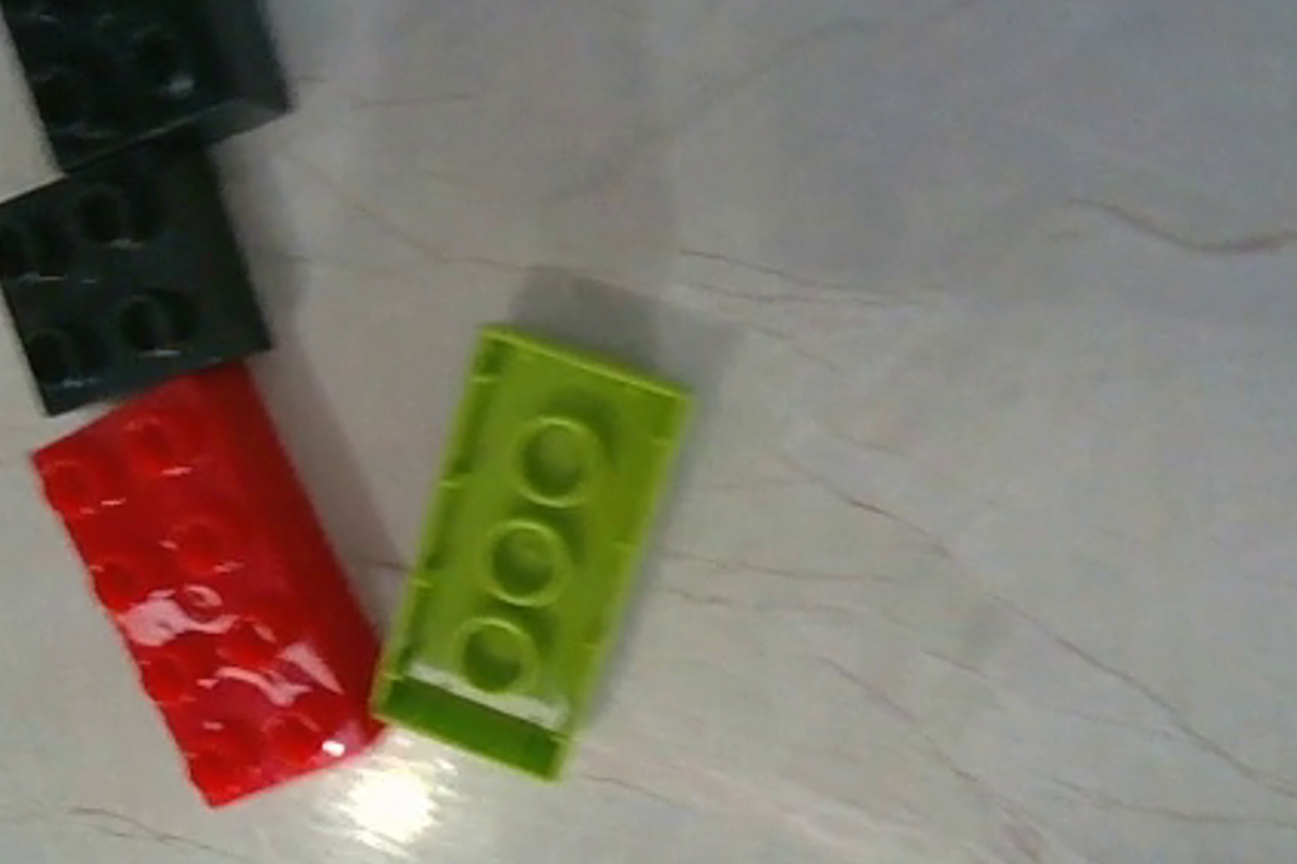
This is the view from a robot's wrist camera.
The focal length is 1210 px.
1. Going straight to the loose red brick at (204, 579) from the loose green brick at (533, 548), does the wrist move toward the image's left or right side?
left
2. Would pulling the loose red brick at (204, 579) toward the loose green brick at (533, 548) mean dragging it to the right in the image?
yes
